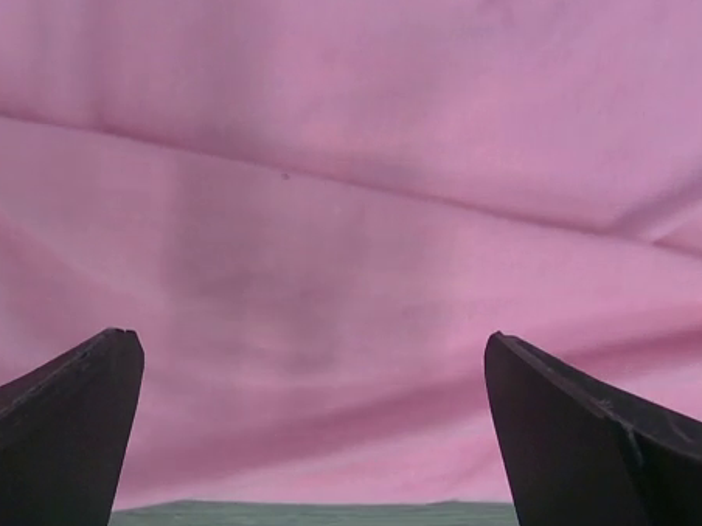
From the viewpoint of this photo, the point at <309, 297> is 204 millimetres away.
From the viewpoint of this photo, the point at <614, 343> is 230 millimetres away.
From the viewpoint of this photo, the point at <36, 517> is 93 millimetres away.
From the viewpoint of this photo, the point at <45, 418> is 96 millimetres away.
